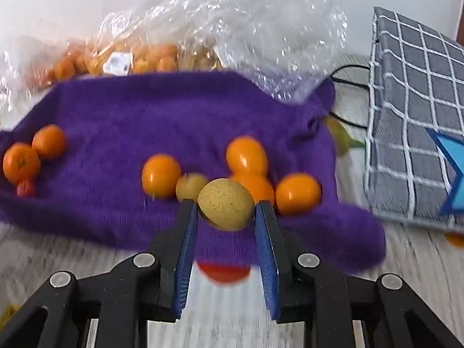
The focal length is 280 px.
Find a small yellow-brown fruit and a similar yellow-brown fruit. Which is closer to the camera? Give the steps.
Small yellow-brown fruit: pixel (226, 203), depth: about 11.2 cm
Similar yellow-brown fruit: pixel (191, 186), depth: about 19.7 cm
Depths: 11.2 < 19.7
Closer: small yellow-brown fruit
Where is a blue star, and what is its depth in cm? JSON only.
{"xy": [454, 137], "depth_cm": 21.8}
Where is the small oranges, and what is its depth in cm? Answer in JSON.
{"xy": [247, 155], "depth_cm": 21.6}
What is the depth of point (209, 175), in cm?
23.3
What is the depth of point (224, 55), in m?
0.359
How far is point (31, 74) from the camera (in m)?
0.368
